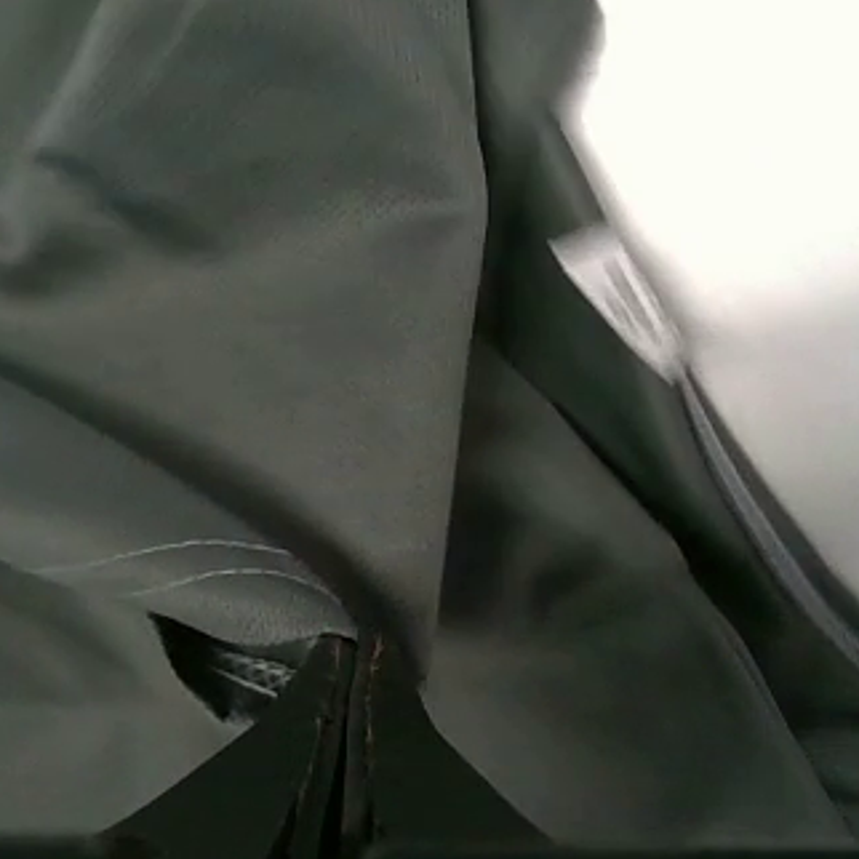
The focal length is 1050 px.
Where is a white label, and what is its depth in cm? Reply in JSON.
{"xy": [596, 257], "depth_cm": 19.2}
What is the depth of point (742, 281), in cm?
19.2
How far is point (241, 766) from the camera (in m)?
0.095
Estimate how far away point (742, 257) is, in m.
0.190
